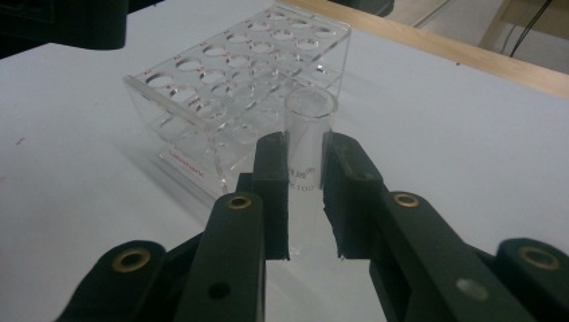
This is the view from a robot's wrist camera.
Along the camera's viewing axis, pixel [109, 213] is 0.20 metres out.
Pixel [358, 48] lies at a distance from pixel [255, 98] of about 0.23 metres.
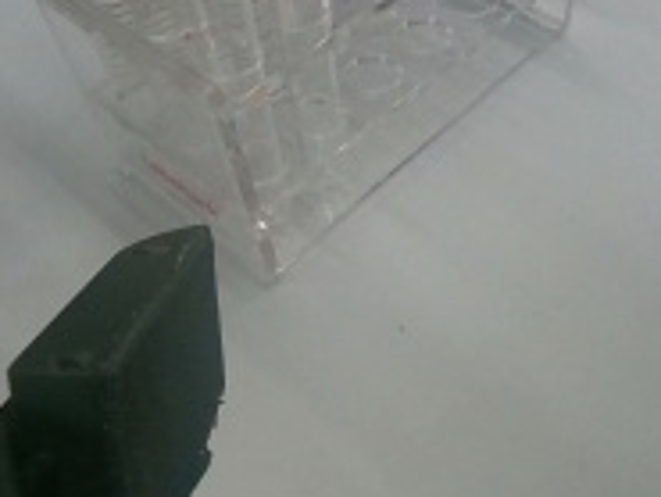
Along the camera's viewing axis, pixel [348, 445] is 0.20 metres out.
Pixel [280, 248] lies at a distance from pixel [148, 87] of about 0.06 metres.
